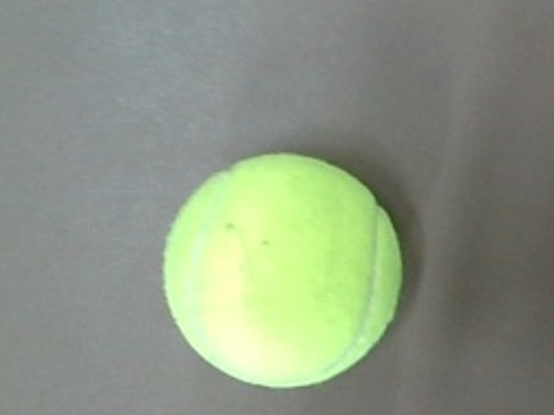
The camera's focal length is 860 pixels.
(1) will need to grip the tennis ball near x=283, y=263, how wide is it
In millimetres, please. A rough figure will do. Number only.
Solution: 62
